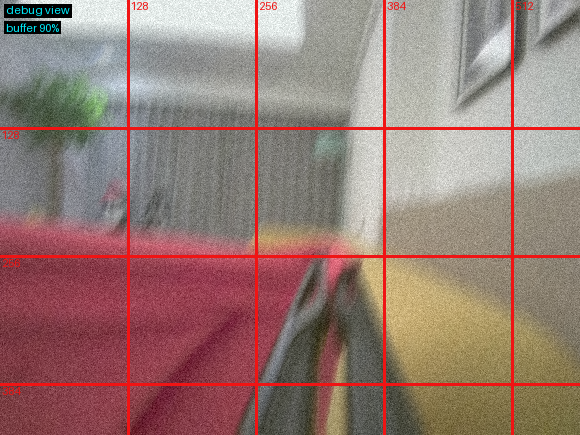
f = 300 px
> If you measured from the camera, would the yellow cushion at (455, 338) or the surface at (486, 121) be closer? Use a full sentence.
From the camera's viewpoint, the closer of the yellow cushion at (455, 338) and the surface at (486, 121) is the yellow cushion at (455, 338).
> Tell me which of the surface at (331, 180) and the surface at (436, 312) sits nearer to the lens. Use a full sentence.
Of the surface at (331, 180) and the surface at (436, 312), the shallower in depth is the surface at (436, 312).
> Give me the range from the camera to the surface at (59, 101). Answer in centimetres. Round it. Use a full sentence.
In this image, the depth of the surface at (59, 101) is roughly 283 centimeters.
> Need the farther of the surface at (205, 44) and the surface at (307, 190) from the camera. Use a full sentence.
In terms of distance to the camera, between the surface at (205, 44) and the surface at (307, 190) the larger belongs to the surface at (307, 190).
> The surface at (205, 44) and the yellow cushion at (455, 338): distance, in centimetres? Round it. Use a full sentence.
Measured point to point, the surface at (205, 44) and the yellow cushion at (455, 338) are 347 centimeters apart.
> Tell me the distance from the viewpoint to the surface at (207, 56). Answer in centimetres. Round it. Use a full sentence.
In camera coordinates, the surface at (207, 56) has a depth of 333 centimeters.
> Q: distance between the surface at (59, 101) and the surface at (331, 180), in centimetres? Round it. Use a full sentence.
Between the surface at (59, 101) and the surface at (331, 180), the distance is 265 centimeters.
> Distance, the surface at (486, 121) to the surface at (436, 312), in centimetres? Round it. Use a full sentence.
The estimated distance from the surface at (436, 312) to the surface at (486, 121) is 102 centimeters.
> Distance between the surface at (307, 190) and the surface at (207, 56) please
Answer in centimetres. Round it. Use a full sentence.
The real-world distance between the surface at (307, 190) and the surface at (207, 56) is approximately 173 centimeters.
